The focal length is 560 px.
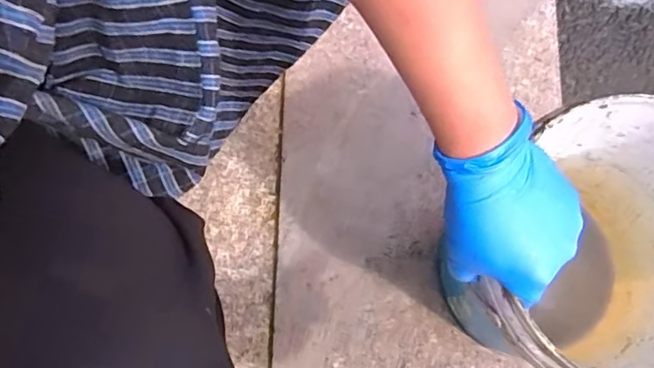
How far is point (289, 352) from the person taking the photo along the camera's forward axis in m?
0.55

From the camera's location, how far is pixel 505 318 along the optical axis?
358 mm

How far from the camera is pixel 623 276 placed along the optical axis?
1.780 feet

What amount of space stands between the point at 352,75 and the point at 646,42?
402 mm

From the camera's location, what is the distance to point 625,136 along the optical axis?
43.4 cm

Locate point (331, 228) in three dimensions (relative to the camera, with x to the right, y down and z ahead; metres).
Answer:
(0.005, 0.047, 0.578)

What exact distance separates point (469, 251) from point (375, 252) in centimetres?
23.9

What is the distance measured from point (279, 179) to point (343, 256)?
0.11 meters

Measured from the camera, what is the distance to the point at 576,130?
1.398 feet

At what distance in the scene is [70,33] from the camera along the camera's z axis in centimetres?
34.8

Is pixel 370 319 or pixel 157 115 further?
pixel 370 319

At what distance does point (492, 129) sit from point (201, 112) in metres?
0.17

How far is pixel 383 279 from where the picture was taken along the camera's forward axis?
22.49 inches

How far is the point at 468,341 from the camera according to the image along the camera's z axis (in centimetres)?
55.9

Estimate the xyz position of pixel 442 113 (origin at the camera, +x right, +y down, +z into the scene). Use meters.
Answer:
(0.062, -0.038, 0.299)

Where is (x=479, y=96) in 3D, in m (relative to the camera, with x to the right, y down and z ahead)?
(0.080, -0.046, 0.289)

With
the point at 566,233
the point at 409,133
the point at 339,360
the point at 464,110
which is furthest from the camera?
the point at 409,133

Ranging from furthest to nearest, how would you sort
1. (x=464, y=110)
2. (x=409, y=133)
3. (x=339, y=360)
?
(x=409, y=133), (x=339, y=360), (x=464, y=110)

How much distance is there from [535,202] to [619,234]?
272mm

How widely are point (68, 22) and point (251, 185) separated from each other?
0.908 ft

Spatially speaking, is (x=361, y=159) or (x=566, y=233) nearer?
(x=566, y=233)

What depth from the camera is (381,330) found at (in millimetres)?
557

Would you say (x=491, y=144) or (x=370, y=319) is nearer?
(x=491, y=144)
